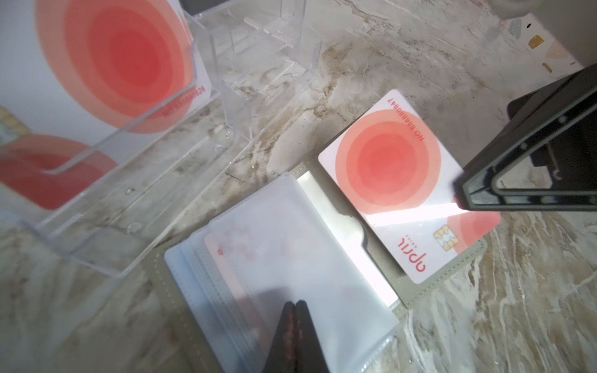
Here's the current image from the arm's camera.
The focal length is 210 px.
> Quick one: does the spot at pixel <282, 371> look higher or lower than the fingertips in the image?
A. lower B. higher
A
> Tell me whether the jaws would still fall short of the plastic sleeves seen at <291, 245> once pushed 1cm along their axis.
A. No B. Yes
B
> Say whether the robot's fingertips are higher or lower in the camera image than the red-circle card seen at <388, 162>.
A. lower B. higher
A
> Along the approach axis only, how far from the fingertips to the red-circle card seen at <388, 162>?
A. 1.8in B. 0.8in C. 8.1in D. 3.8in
A
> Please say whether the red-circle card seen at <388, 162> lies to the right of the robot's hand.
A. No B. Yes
B
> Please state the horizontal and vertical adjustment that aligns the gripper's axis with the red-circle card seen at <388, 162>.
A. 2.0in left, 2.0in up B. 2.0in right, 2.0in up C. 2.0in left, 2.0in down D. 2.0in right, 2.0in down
B
